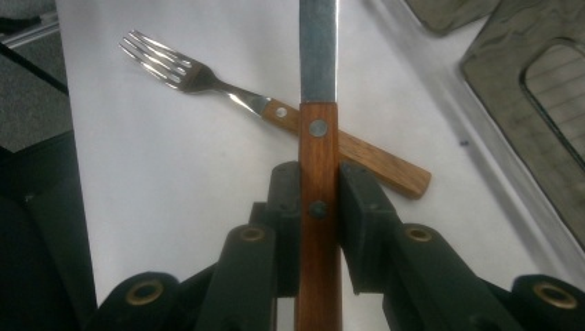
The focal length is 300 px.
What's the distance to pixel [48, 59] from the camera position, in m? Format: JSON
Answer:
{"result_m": 1.022}
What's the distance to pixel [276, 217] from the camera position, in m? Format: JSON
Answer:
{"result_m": 0.069}
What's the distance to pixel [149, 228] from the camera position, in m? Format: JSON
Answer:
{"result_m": 0.168}
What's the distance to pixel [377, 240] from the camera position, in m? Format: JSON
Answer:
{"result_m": 0.070}
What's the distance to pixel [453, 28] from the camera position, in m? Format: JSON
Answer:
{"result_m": 0.187}
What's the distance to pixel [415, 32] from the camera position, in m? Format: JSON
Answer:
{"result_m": 0.193}
